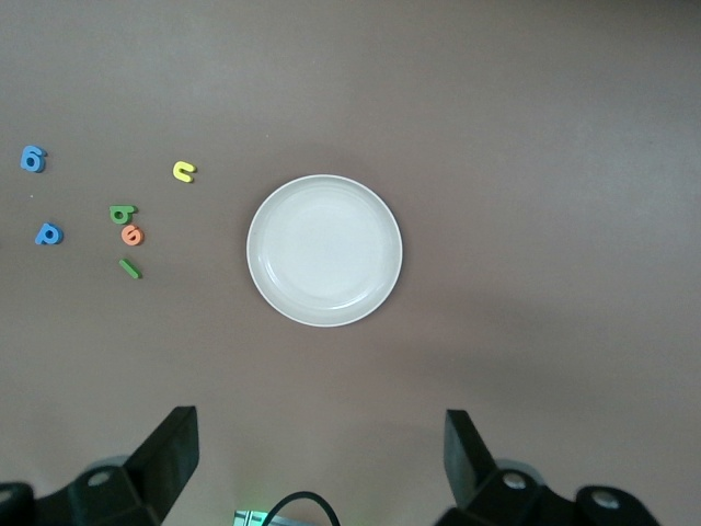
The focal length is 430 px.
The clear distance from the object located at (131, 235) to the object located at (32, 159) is 125 millimetres.
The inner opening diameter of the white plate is 188 millimetres.
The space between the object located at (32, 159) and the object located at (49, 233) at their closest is 69 millimetres.
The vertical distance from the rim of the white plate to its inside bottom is 17 millimetres.
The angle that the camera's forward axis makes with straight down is 13 degrees.
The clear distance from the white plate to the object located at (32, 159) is 281 millimetres.
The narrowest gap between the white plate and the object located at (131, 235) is 143 millimetres.
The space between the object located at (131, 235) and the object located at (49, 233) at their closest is 83 millimetres.
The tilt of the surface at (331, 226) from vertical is 89 degrees.
